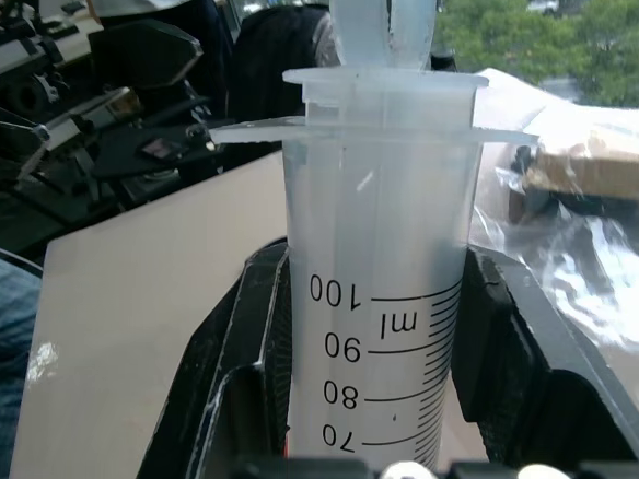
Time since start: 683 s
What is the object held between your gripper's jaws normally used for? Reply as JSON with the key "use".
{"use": "drawing up, measuring and dispensing liquids"}
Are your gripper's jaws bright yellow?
No, they're black.
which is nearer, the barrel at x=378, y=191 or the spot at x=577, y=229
The barrel at x=378, y=191
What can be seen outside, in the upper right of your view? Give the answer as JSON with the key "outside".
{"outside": "green trees"}
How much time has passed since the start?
683 s
